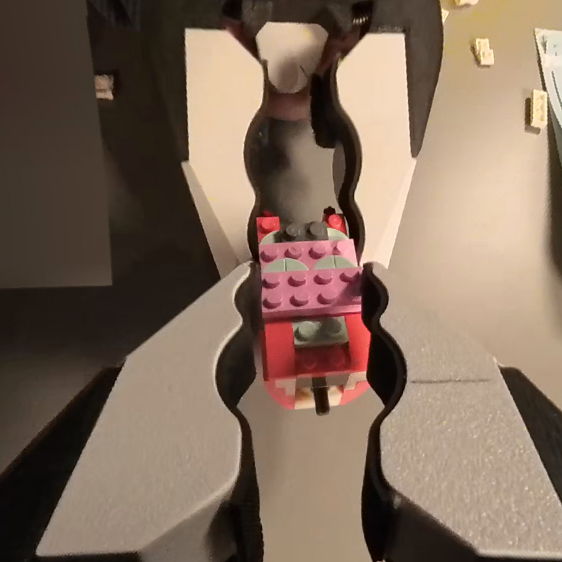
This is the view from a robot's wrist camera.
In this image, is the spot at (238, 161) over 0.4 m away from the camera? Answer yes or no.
no
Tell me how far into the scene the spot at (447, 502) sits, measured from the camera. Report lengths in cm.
It's roughly 6.6 cm from the lens.
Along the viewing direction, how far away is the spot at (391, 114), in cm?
The depth is 17.1 cm.
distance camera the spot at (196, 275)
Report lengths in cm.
It's about 22.6 cm away.
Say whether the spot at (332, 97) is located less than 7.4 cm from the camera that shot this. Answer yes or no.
no
